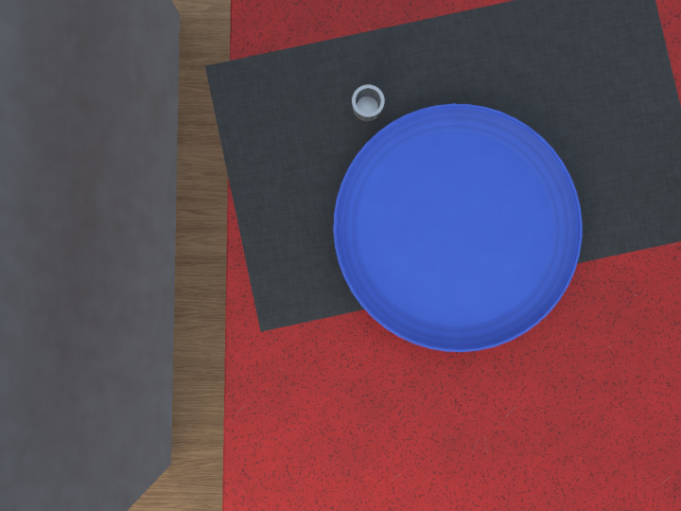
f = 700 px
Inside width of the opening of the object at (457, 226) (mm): 254 mm
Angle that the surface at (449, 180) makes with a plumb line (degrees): 90 deg
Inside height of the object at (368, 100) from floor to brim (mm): 25 mm
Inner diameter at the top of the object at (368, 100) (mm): 26 mm
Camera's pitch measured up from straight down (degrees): 3 deg
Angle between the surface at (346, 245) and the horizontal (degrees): 26 deg
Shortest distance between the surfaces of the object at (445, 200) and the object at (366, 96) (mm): 14 mm
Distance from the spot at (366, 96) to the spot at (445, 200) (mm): 139 mm
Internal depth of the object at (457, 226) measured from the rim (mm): 16 mm
